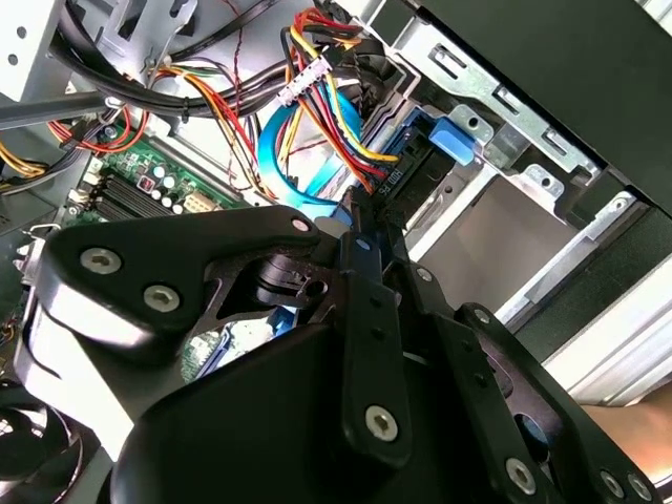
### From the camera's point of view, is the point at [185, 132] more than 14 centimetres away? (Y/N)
Y

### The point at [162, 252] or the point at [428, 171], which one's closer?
the point at [162, 252]

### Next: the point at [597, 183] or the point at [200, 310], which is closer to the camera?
the point at [200, 310]

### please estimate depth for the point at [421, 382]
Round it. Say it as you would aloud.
nine centimetres

